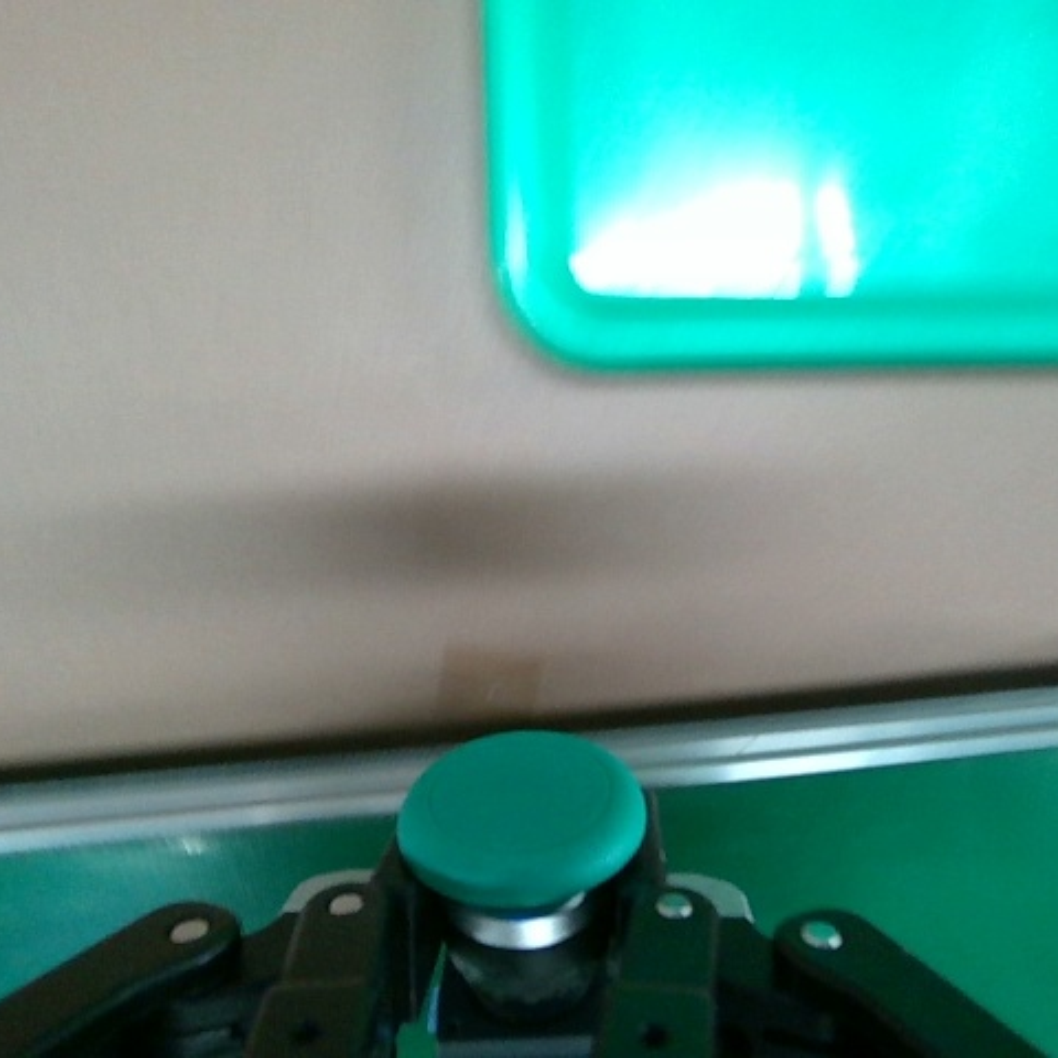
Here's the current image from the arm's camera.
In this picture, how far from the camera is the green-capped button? 12.4 centimetres
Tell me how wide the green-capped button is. 3.6 centimetres
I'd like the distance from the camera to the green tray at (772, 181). 22.9 centimetres
